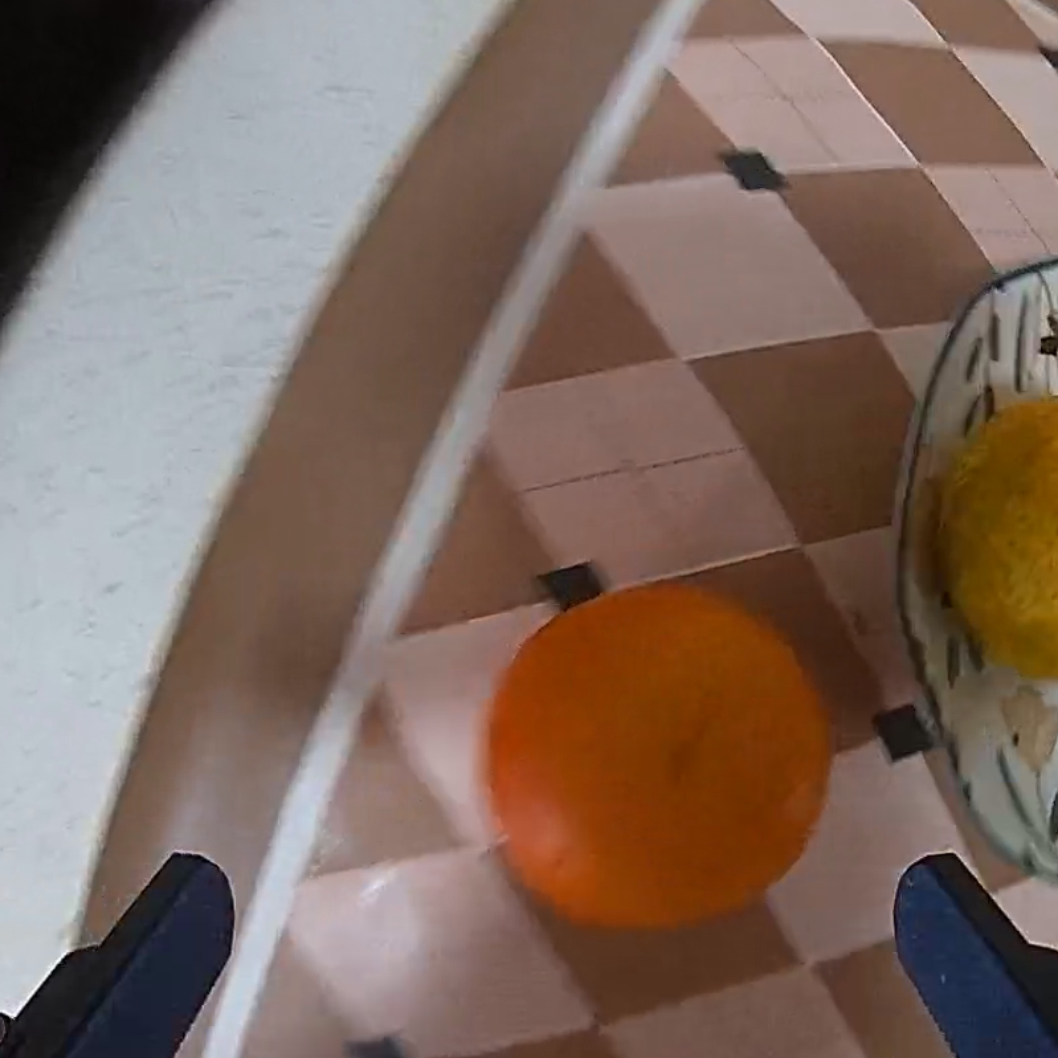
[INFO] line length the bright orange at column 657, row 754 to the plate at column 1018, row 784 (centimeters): 9.7
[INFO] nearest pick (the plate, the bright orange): bright orange
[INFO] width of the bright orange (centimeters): 6.2
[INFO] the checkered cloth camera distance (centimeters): 17.7
